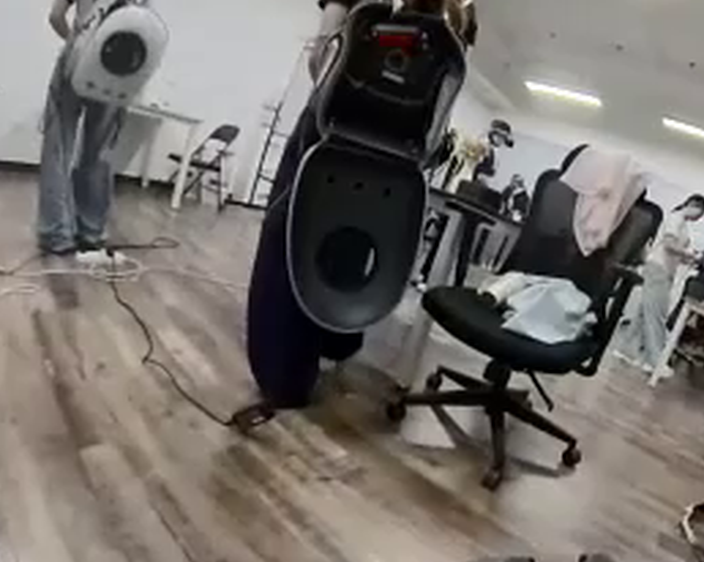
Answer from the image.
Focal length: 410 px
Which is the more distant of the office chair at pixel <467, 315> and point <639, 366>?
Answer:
Point <639, 366>.
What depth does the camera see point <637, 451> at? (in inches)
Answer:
About 55.0 inches.
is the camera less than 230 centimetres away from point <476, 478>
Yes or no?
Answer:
Yes.
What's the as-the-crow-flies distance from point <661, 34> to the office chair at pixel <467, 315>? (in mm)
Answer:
About 4916 millimetres.
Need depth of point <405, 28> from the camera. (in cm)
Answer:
About 95.1 centimetres.
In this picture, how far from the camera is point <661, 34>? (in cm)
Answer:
About 358.9 centimetres.
